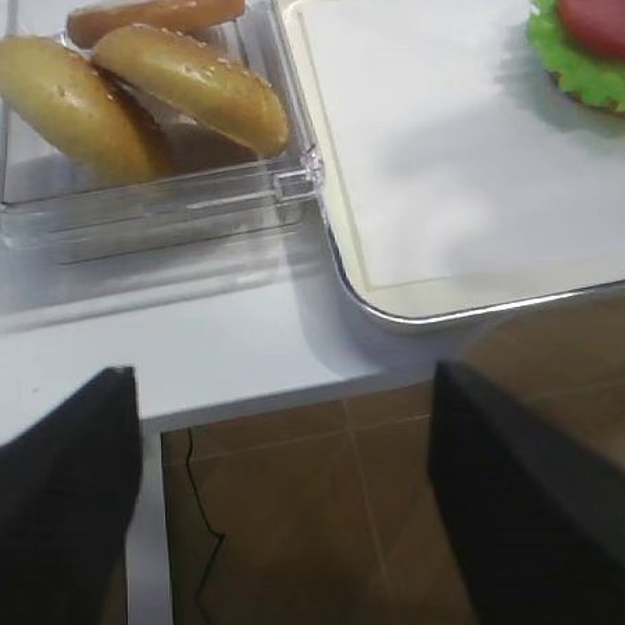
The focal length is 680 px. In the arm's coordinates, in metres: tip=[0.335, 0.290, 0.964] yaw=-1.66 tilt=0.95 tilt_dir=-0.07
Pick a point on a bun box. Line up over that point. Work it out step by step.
Bun box: pixel (157, 188)
Spot straight below the gripper: (291, 583)
Gap right in the picture ≈ -0.051 m
Gap up in the picture ≈ 0.145 m
Picture right, in the arm's axes = (cos(yaw), sin(yaw)) = (cos(-1.66), sin(-1.66)) = (-0.089, -0.996)
Picture up, in the arm's axes = (-sin(yaw), cos(yaw)) = (0.996, -0.089)
Move = gap right × picture right + gap up × picture up = -0.051 × (-0.089, -0.996) + 0.145 × (0.996, -0.089) = (0.149, 0.038) m
Target = tip + move = (0.335, 0.290) + (0.149, 0.038) = (0.484, 0.328) m
Length of the move = √(0.149² + 0.038²) = 0.154 m
Lined up before moving (within 0.02 m)? 0.154 ≥ 0.02, so no
